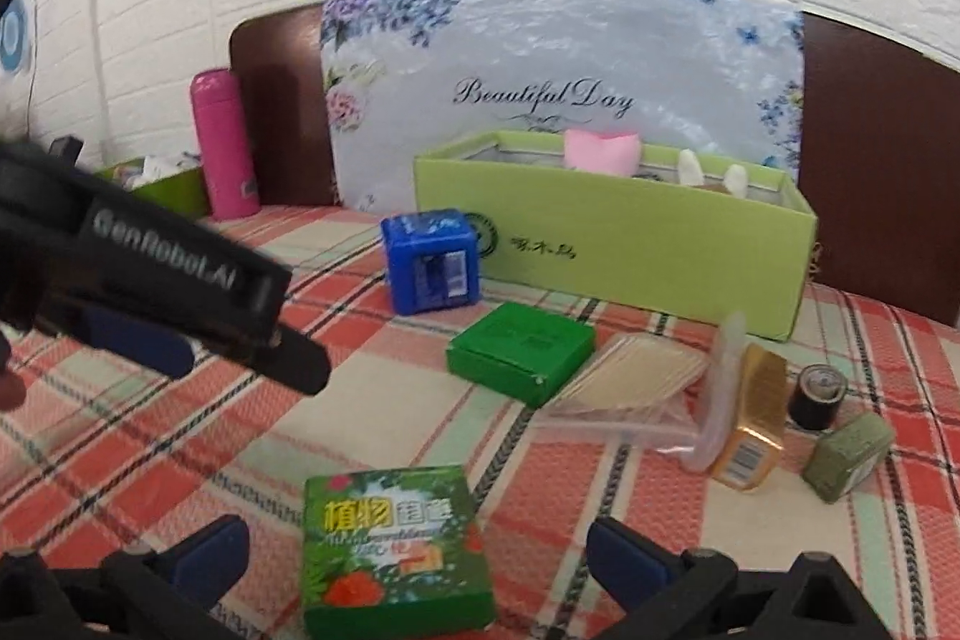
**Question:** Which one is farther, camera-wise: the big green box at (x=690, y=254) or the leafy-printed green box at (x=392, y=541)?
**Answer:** It would be the big green box.

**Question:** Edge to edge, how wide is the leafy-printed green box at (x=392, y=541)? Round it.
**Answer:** About 6 cm across.

